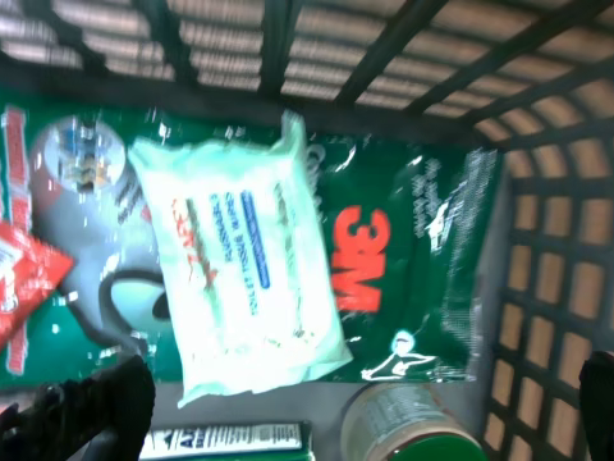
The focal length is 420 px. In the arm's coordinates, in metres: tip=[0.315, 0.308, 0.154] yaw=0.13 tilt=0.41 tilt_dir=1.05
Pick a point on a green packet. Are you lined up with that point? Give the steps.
Green packet: at (47, 178)
Going straight down, the gripper lands at: (310, 274)
Offset right in the picture: about -0.110 m
Offset up in the picture: about 0.044 m
Picture right, in the arm's axes = (cos(yaw), sin(yaw)) = (cos(0.13), sin(0.13)) = (0.992, 0.130)
Picture up, in the arm's axes = (-sin(yaw), cos(yaw)) = (-0.130, 0.992)
Move = offset right * picture right + offset up * picture up = -0.110 * (0.992, 0.130) + 0.044 * (-0.130, 0.992) = (-0.115, 0.029) m
Goal = tip + move = (0.315, 0.308) + (-0.115, 0.029) = (0.200, 0.337) m
Distance to move = sqrt((-0.115)^2 + 0.029^2) = 0.119 m
Lined up (within 0.02 m)? 0.119 >= 0.02, so no
